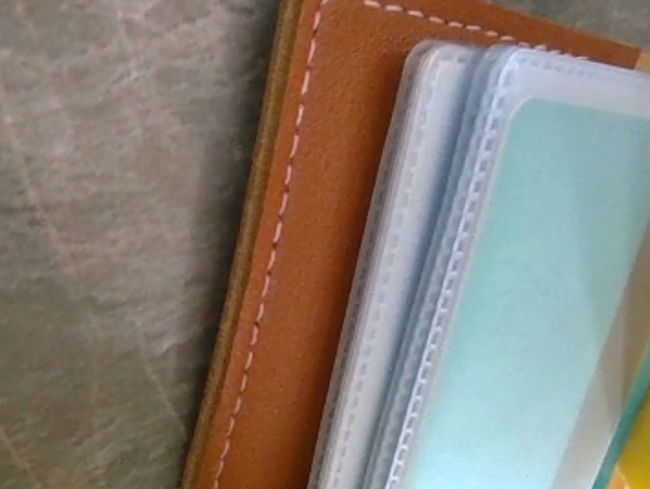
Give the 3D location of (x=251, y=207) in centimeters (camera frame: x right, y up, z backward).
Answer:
(-0.8, 0.4, -7.7)

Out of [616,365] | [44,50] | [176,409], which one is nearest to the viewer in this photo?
[44,50]

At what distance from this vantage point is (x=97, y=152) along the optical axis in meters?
0.066

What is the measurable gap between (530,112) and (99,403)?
0.055 meters

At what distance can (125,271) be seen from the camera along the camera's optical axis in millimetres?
72

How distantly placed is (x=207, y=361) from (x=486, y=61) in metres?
0.044

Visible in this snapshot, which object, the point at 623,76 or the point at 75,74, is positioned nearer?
the point at 75,74

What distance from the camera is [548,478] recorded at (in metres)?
0.109

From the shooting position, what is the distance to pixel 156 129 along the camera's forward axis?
0.227ft

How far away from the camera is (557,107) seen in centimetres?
8.3

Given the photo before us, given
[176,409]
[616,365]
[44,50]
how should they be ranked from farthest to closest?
1. [616,365]
2. [176,409]
3. [44,50]

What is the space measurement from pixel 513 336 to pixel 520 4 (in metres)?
0.040

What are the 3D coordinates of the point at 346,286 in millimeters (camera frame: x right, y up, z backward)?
(2, -5, -86)

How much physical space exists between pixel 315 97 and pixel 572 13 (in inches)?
1.70

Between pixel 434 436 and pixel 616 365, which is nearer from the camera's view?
pixel 434 436

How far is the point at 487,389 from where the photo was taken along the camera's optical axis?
0.093 meters

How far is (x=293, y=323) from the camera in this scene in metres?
0.083

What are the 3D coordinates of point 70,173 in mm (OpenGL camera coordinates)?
(-24, 7, -65)

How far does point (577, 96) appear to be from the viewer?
0.277 ft

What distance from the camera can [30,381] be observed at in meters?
0.068

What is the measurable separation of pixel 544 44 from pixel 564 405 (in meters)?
0.048

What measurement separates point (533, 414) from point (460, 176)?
0.128 feet

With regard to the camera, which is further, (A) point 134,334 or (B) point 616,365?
(B) point 616,365
